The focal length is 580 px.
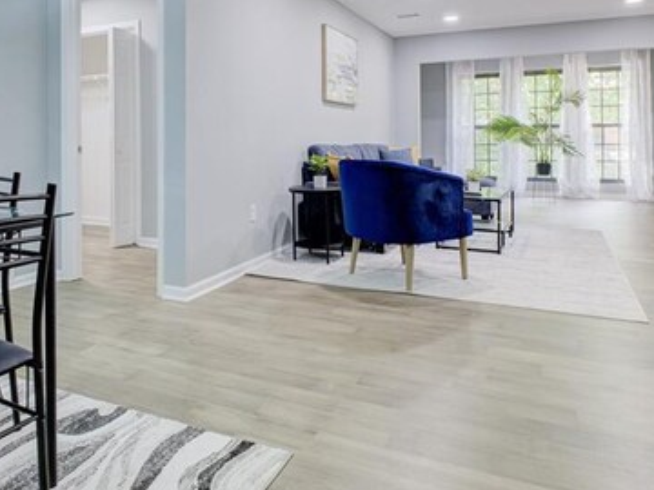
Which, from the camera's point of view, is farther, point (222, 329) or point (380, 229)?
point (380, 229)

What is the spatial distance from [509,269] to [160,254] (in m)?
2.64

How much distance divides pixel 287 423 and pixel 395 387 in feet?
1.77

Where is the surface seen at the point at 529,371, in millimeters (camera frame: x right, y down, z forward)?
(832, 524, 2640)

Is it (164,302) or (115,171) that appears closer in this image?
(164,302)

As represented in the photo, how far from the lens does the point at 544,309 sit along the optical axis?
3.58 meters

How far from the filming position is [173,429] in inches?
76.9

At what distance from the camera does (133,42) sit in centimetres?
548

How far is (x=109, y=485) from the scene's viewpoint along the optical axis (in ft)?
5.28

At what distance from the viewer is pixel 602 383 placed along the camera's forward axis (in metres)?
2.54

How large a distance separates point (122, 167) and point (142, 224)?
2.01 ft

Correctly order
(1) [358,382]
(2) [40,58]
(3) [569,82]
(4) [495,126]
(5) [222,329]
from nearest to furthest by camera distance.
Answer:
1. (1) [358,382]
2. (5) [222,329]
3. (2) [40,58]
4. (4) [495,126]
5. (3) [569,82]

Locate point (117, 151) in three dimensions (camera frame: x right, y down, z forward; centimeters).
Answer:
(-211, -94, 553)

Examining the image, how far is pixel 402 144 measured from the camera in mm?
8975

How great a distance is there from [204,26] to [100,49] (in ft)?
10.9

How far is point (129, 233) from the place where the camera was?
5684 millimetres

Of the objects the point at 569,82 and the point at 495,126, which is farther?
the point at 569,82

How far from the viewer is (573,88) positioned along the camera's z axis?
10.3 meters

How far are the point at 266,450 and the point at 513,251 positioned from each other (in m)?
4.07

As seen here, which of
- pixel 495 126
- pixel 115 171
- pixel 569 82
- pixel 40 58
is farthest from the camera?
pixel 569 82

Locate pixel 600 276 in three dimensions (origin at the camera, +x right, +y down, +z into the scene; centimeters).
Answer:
(190, 21, 446)

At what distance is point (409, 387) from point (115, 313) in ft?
5.89

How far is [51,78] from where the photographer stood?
3945 millimetres
